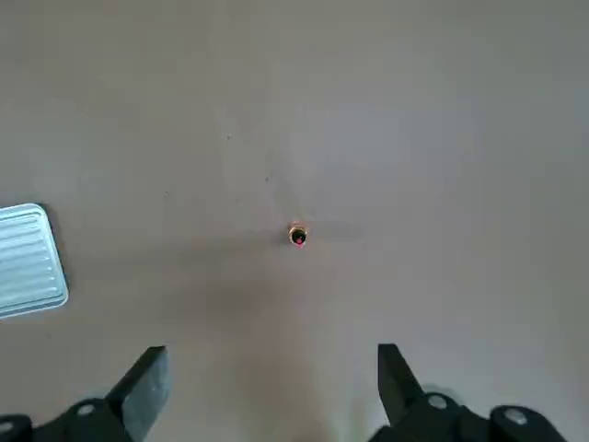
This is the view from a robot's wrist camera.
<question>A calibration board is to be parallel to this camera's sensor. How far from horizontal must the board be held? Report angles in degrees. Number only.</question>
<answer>6</answer>
